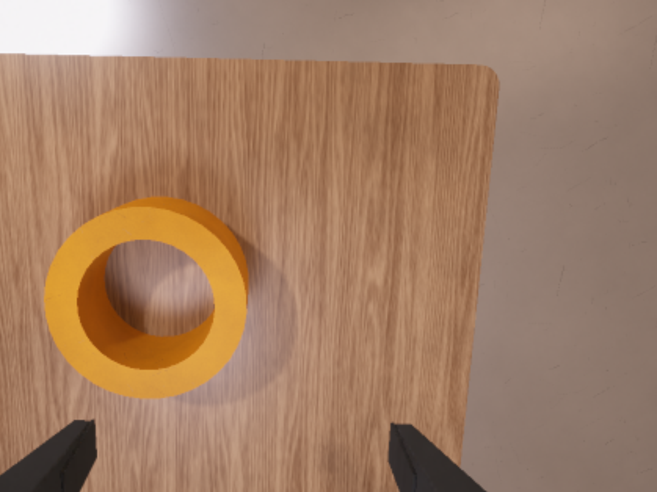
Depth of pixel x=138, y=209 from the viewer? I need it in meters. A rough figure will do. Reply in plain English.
The depth is 0.25 meters.
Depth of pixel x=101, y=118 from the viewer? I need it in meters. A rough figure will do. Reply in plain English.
The depth is 0.28 meters.
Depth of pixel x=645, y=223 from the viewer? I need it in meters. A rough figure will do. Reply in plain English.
The depth is 0.34 meters.
